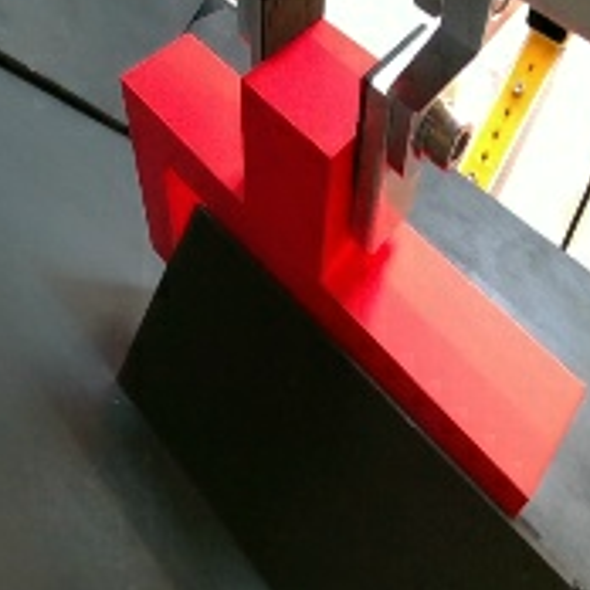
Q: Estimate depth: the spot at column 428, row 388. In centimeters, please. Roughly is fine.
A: 13 cm.
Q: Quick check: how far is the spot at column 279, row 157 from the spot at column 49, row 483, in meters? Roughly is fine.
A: 0.08 m.
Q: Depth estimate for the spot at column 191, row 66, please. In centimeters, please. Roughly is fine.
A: 18 cm.
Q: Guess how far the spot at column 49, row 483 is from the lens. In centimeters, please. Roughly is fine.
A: 11 cm.
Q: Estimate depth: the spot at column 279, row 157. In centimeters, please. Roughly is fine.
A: 13 cm.
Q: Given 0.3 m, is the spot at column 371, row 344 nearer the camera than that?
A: Yes.
